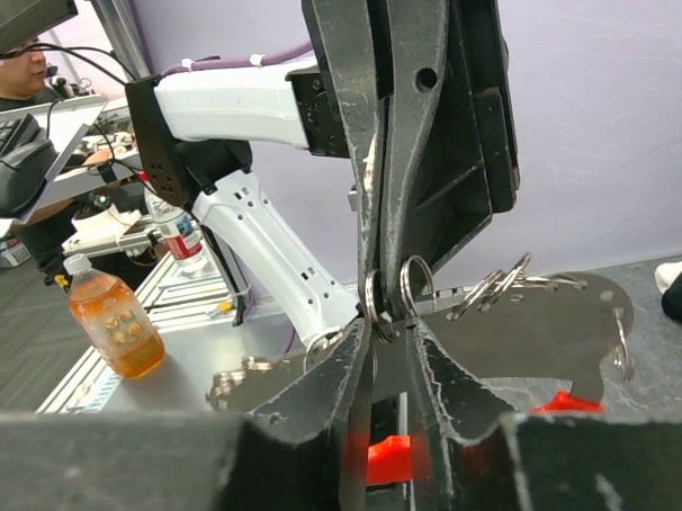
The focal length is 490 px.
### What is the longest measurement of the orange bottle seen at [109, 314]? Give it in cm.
Around 20.6 centimetres, longest side.

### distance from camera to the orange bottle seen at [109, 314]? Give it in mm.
I'd estimate 699 millimetres.

